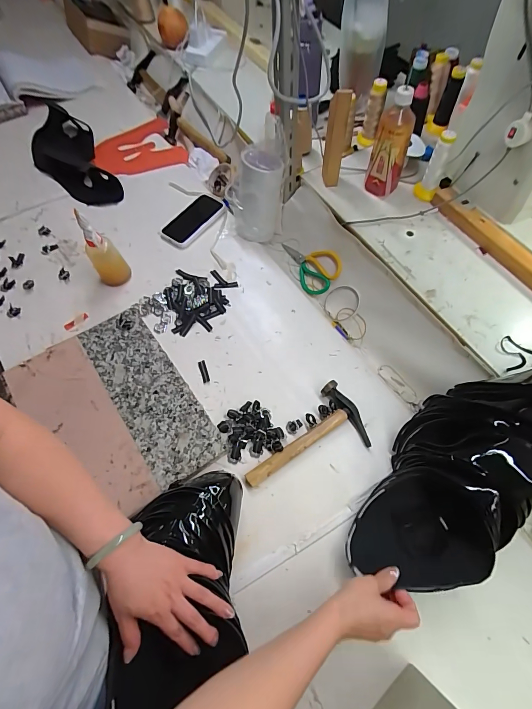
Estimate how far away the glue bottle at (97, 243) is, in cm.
71.3
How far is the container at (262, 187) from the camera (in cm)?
77.6
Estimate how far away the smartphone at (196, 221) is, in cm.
84.7
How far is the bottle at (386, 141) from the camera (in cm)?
69.8
